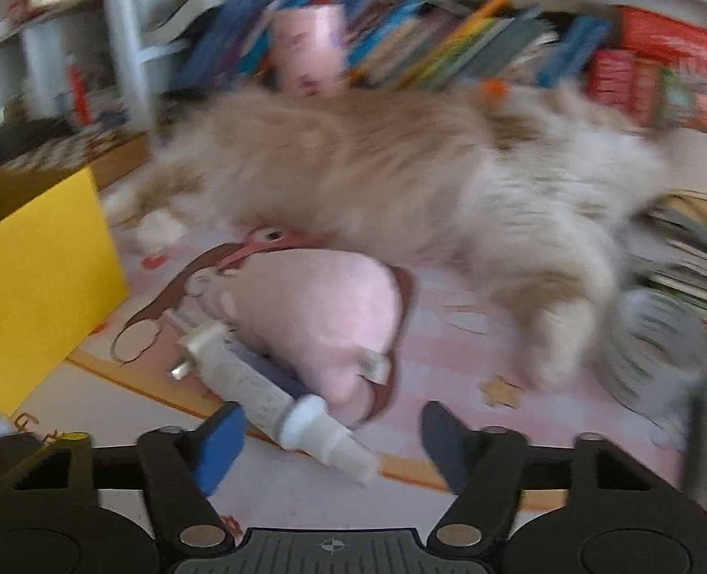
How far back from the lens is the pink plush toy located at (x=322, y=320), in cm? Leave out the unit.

21.4

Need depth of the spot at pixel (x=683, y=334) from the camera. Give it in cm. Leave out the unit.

22.8

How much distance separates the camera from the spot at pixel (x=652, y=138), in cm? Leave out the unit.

31.7

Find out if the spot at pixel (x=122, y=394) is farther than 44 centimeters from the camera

no

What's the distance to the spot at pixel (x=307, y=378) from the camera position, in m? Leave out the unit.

0.221

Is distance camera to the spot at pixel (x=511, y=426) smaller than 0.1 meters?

no

